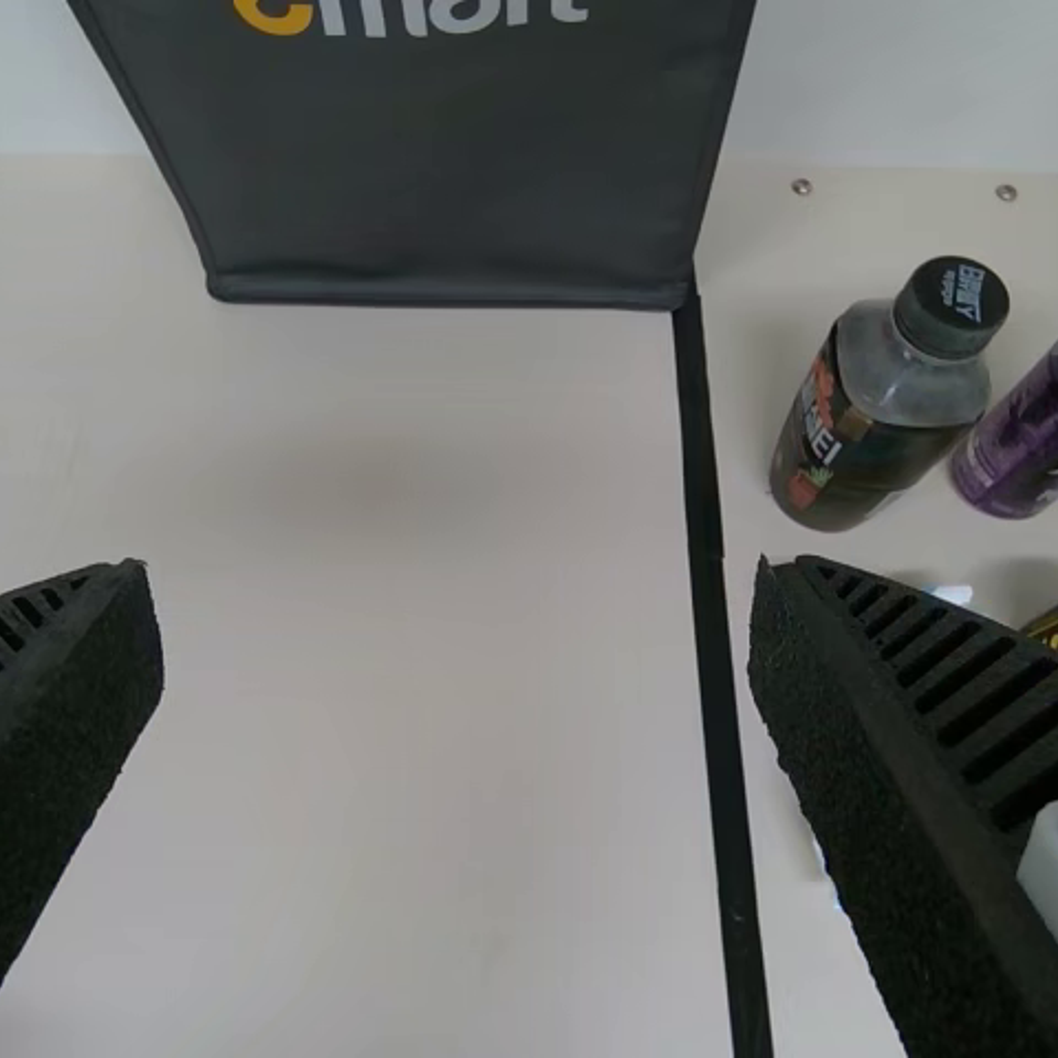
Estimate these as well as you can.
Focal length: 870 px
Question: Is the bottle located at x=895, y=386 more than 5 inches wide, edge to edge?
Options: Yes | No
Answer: No

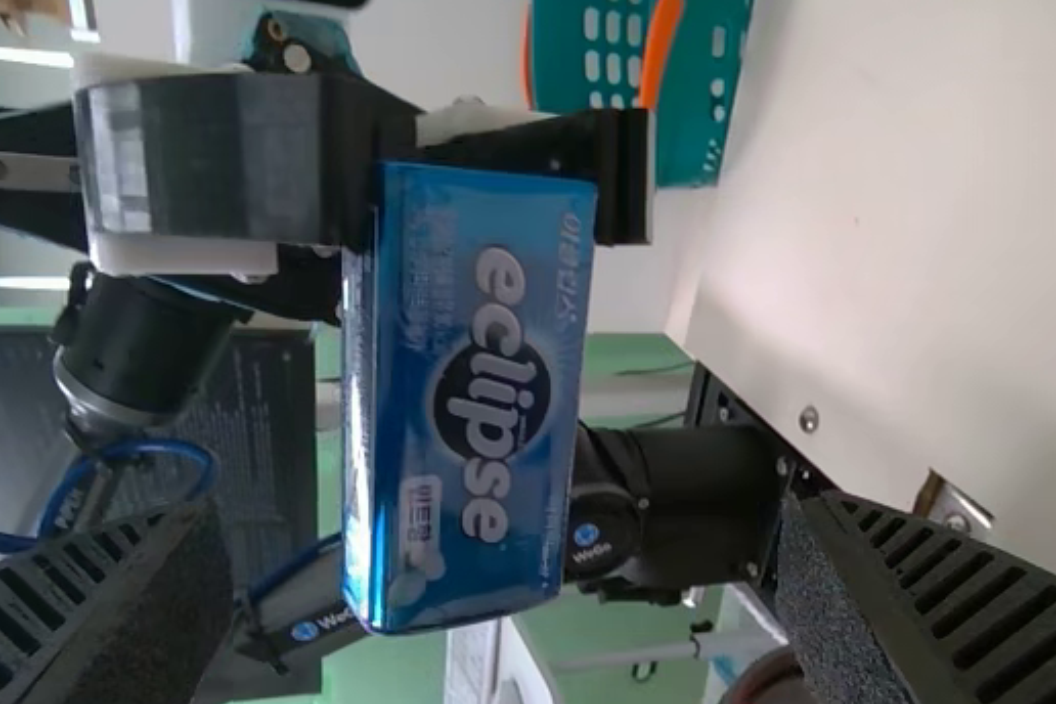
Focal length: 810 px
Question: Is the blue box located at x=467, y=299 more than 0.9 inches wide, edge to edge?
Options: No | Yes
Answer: Yes

